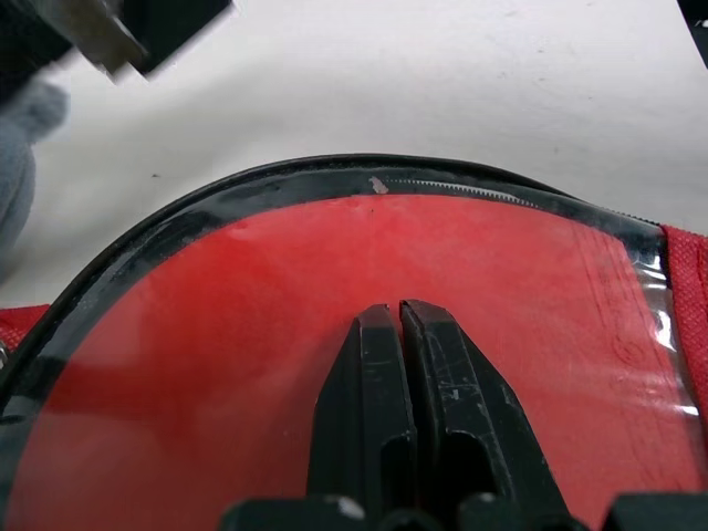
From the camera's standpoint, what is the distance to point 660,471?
94 mm

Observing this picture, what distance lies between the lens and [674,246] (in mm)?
122

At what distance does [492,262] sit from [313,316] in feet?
0.168

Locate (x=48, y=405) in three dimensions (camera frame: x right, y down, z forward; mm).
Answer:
(-71, 32, 99)

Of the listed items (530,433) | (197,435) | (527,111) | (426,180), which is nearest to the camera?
(530,433)

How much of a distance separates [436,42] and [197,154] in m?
0.148

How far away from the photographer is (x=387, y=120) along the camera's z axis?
0.644 feet

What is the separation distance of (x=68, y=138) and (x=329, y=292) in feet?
0.493

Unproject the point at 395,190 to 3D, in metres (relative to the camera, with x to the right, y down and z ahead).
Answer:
(0.013, -0.023, 0.134)

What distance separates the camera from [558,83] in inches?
8.36

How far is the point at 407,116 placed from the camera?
198 mm

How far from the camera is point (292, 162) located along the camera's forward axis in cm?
14.2

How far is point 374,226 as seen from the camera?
0.126 m

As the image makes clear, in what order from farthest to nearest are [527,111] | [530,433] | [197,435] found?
1. [527,111]
2. [197,435]
3. [530,433]

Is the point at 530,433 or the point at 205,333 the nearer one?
the point at 530,433

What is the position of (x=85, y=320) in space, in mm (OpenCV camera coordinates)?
(-69, 14, 110)

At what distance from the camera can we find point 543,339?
0.108 metres

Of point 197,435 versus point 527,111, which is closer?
point 197,435

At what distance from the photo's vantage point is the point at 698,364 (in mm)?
104

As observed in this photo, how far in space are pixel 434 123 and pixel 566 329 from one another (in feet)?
0.386

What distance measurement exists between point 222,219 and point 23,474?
76mm

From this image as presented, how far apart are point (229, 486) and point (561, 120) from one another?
194mm

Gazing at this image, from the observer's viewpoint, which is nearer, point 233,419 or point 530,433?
point 530,433
